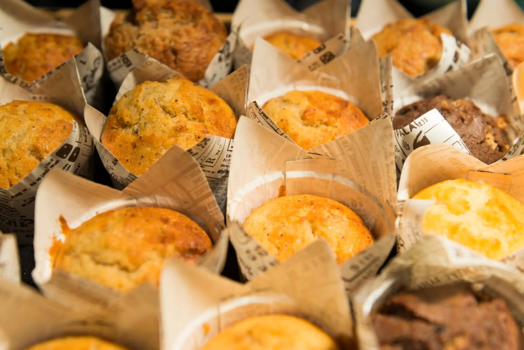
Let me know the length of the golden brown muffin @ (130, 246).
About 6.6 cm.
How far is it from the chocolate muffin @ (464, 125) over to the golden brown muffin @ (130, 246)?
That's roughly 19.6 cm.
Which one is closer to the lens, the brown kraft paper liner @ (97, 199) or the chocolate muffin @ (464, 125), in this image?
The brown kraft paper liner is nearer.
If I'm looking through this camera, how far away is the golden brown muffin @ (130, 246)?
The depth is 26.9 cm.
